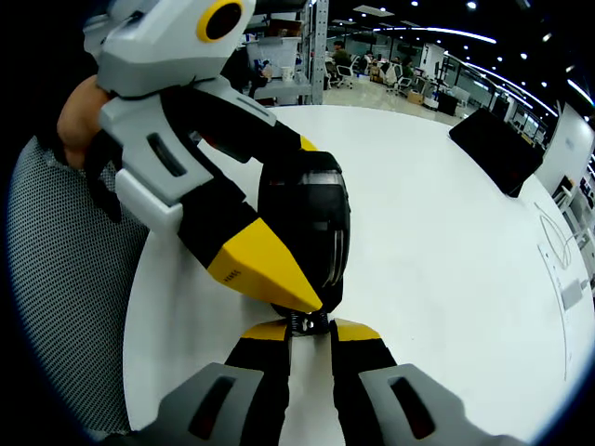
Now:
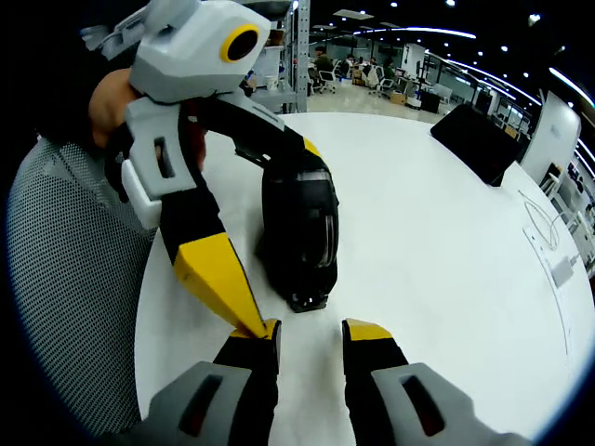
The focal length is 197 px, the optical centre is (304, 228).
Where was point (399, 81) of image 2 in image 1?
[417, 80]
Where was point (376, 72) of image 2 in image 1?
[395, 70]
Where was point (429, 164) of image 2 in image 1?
[446, 168]
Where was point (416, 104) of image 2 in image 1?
[433, 105]
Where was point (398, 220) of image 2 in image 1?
[410, 228]
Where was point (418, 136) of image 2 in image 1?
[436, 137]
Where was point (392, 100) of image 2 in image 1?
[409, 99]
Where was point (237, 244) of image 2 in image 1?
hidden
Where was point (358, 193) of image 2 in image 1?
[369, 195]
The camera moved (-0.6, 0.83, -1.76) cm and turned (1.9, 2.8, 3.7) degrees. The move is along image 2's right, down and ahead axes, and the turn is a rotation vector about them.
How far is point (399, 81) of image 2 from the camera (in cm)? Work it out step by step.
Same point in image 1: (417, 80)
Lens distortion: too large to triangulate
Estimated depth: about 333.5 cm
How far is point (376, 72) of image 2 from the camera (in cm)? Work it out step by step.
Same point in image 1: (395, 70)
Lens distortion: too large to triangulate
Estimated depth: about 358.8 cm
